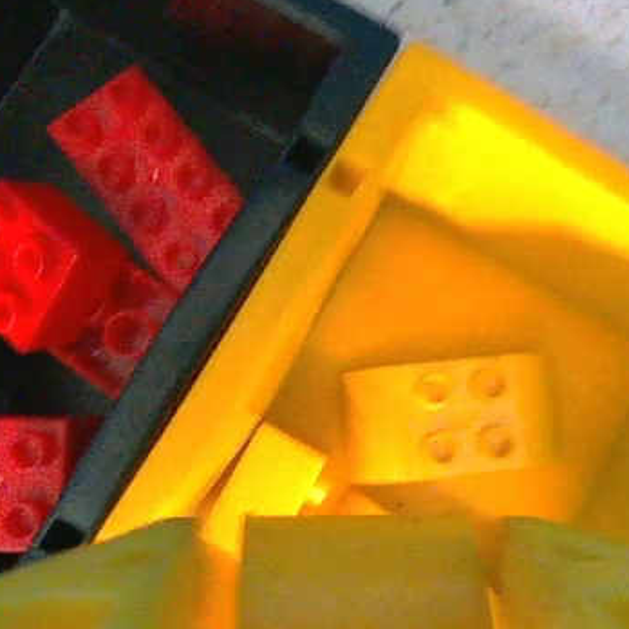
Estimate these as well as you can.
The Euclidean distance from the gripper fingertips to the pale yellow brick at (364, 610) is 10 mm.
